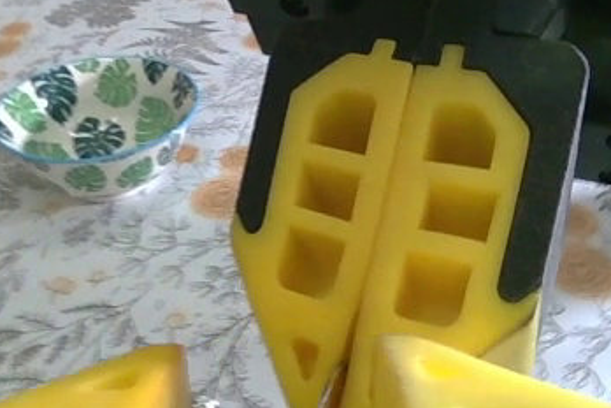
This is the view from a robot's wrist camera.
By how much, and which way, is the leaf-patterned bowl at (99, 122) off to the side of the gripper? I need it in centimetres. No need to be exact. Answer in JSON. Count right as positive. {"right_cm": -12}
Please estimate how far the leaf-patterned bowl lies ahead of the gripper tips along its pointing axis. I need it in centimetres. No need to be exact. Answer in JSON. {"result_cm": 34}
